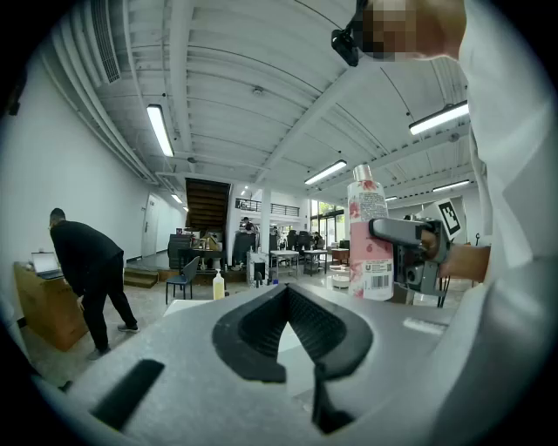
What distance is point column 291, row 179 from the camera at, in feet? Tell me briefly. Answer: It's roughly 12.3 ft from the lens.
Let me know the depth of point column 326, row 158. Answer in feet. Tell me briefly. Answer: Somewhere near 8.5 ft.
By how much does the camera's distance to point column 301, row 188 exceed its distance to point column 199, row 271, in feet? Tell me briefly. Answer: That's about 6.1 ft.
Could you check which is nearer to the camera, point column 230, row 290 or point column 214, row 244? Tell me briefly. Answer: That's point column 230, row 290.
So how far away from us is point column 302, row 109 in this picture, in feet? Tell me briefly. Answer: Around 4.8 ft.
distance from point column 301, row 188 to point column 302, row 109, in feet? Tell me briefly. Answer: Somewhere around 9.8 ft.
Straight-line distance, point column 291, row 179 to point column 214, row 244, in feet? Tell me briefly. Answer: Just about 9.1 ft.
